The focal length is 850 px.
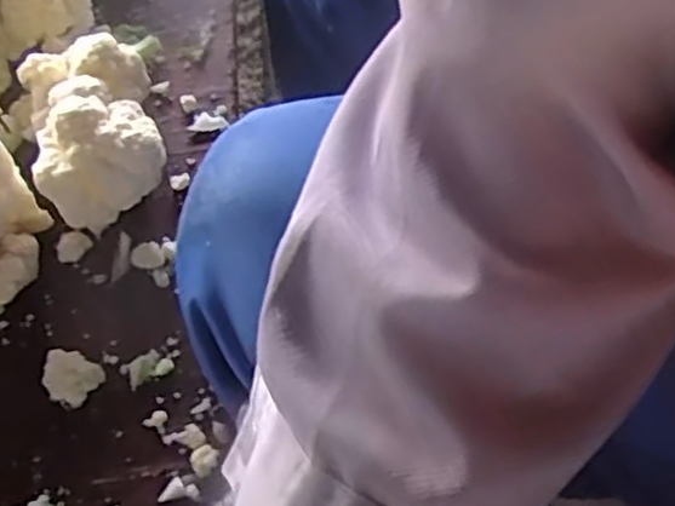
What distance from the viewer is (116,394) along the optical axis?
0.41 meters

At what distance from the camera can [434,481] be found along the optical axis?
9.91 inches

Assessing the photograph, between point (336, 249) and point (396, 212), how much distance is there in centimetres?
2.2

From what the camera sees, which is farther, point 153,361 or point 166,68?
point 166,68

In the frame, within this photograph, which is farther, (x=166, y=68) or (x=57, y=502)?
(x=166, y=68)

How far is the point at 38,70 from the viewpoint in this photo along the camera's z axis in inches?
17.10

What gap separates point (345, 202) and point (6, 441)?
0.23m

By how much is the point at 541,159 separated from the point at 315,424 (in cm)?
10.4

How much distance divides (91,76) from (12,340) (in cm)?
13.9

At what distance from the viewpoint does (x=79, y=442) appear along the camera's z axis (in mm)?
396

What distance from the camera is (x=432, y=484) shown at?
252 mm

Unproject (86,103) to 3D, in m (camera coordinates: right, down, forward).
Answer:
(-0.122, -0.073, 0.405)

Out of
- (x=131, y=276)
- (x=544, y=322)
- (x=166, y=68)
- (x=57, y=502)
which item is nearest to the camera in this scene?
(x=544, y=322)

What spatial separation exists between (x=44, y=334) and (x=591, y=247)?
282 mm

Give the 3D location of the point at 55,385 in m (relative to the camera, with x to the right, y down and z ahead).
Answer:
(-0.136, 0.064, 0.401)

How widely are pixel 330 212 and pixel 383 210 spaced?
1.7 centimetres

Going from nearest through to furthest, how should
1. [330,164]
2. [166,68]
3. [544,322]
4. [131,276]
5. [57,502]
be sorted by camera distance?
[544,322] → [330,164] → [57,502] → [131,276] → [166,68]

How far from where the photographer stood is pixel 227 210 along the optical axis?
1.074ft

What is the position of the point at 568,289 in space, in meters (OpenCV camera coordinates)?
(0.067, 0.011, 0.250)

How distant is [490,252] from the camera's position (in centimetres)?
24.7

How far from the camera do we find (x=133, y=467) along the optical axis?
1.276 ft

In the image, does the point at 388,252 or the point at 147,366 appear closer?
the point at 388,252

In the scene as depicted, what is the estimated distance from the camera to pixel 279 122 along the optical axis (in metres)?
0.34
